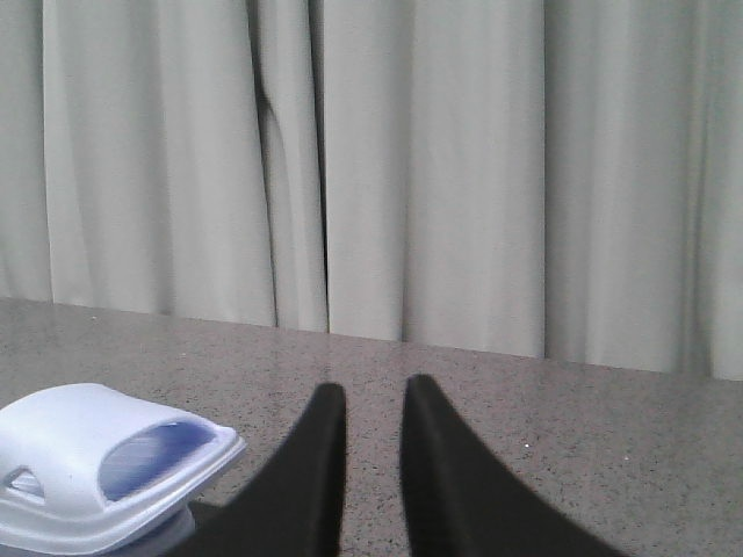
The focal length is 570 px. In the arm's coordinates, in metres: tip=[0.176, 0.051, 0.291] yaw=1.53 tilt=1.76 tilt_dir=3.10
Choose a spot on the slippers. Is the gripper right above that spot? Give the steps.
Slippers: pixel (105, 458)
Going straight down, the gripper lands: below the image
Gap right in the image ≈ -0.129 m
Gap up in the image ≈ 0.142 m
Image right, in the arm's axes = (cos(yaw), sin(yaw)) = (cos(1.53), sin(1.53)) = (0.041, 0.999)
Image up, in the arm's axes = (-sin(yaw), cos(yaw)) = (-0.999, 0.041)
Move = gap right × image right + gap up × image up = -0.129 × (0.041, 0.999) + 0.142 × (-0.999, 0.041) = (-0.147, -0.123) m
New position = tip + move = (0.176, 0.051) + (-0.147, -0.123) = (0.029, -0.072) m
Length of the move = √((-0.147)² + (-0.123)²) = 0.192 m
Lined up (within 0.02 m)? 0.192 ≥ 0.02, so no
